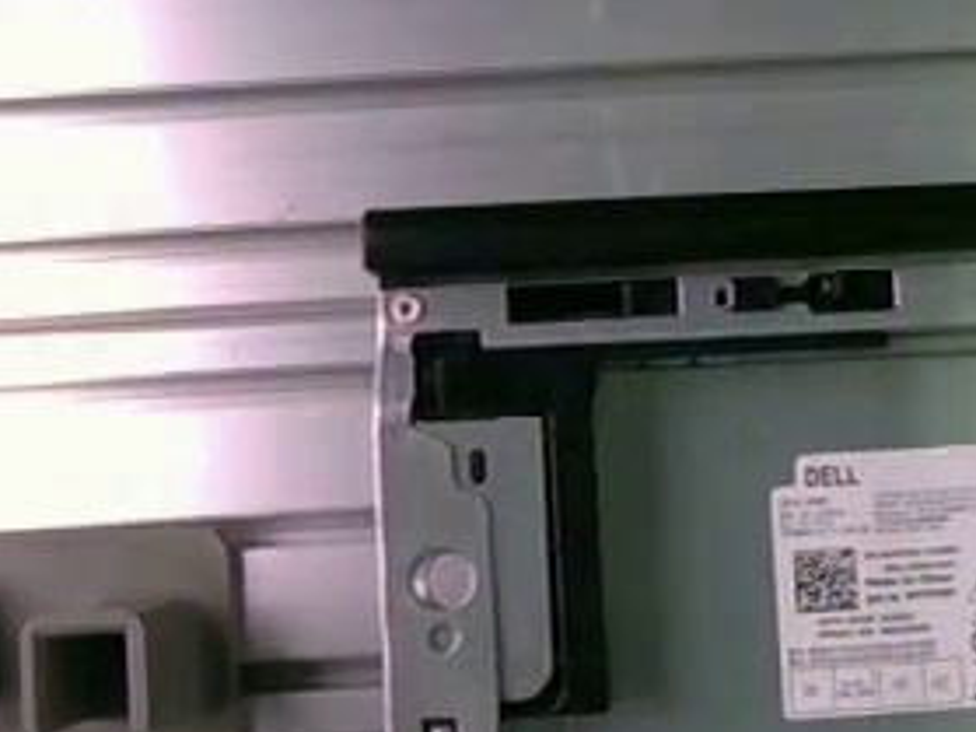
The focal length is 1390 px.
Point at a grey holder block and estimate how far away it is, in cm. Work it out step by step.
Pixel: (145, 670)
Opposite edges: (23, 675), (222, 663)
Span in the image = √((222 − 23)² + (675 − 663)²) = 199 px
Real span ≈ 5.2 cm
Distance from the camera = focal length × real span / span in the image = 1390 × 5.2 / 199 = 36.3 cm
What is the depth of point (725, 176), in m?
0.385
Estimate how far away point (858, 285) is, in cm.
21.6
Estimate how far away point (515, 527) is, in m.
0.211
